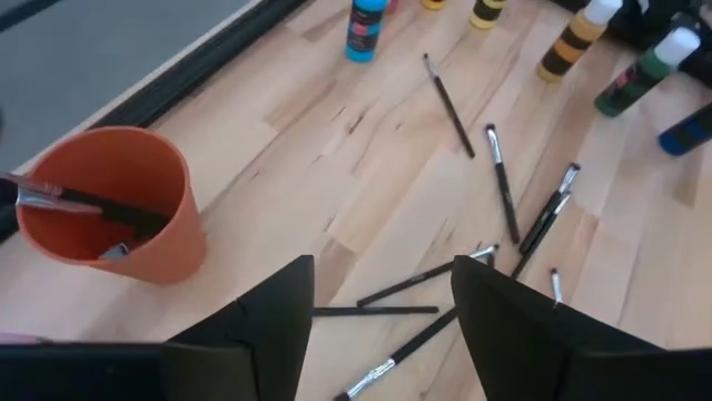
What's the camera's distance to the surface at (43, 29) (mm)? A rough figure will do.
=> 1383 mm.
What distance separates the orange cup at pixel (108, 206) from the camera (mm)? A rough figure will do.
=> 217 mm.
What is the depth value of the surface at (424, 194) (mm)? A rough figure will do.
=> 341 mm.
Report the depth value at the surface at (401, 333). (Unit: mm) A rough figure will do.
=> 283 mm.
Kindly provide the distance between the surface at (102, 64) and the orange cup at pixel (108, 206). (Unit: mm) A rough figure will do.
=> 1503 mm.
how far away is the surface at (289, 79) from the surface at (401, 333)
(Unit: mm) A rough figure will do.
=> 271 mm.
